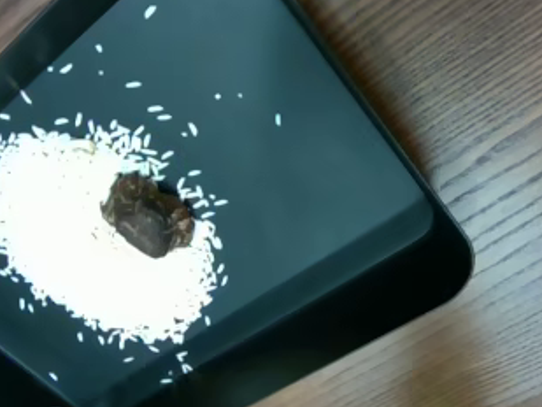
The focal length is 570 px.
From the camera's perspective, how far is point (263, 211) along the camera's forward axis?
0.900ft

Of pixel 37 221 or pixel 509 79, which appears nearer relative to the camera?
pixel 509 79

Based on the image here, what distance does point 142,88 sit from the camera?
0.822ft

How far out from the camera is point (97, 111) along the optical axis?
0.844 ft

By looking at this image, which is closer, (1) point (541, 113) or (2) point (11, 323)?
(1) point (541, 113)

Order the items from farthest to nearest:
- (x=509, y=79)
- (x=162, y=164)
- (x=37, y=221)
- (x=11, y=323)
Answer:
1. (x=11, y=323)
2. (x=37, y=221)
3. (x=162, y=164)
4. (x=509, y=79)

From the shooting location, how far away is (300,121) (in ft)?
0.826

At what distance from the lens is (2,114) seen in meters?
0.262

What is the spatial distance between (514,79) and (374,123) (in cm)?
6.1

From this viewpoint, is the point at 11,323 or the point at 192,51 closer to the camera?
the point at 192,51

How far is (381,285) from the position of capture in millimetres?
278

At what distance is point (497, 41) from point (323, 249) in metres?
0.122

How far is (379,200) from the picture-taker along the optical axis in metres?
0.268

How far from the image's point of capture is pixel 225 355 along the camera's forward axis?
317 mm

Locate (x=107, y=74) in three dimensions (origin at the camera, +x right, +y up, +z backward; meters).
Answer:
(-0.069, 0.055, -0.249)

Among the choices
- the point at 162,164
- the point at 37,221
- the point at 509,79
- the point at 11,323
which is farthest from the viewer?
the point at 11,323

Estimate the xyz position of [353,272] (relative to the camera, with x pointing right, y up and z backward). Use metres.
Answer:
(0.042, -0.035, -0.287)

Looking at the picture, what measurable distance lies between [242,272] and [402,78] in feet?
0.406

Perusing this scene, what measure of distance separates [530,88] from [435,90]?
3.9 centimetres

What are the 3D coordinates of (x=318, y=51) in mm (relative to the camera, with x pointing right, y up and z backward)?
(20, 62, -237)

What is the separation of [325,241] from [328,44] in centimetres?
9.4

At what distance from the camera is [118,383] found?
33.9 cm

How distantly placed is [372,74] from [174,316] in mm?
165
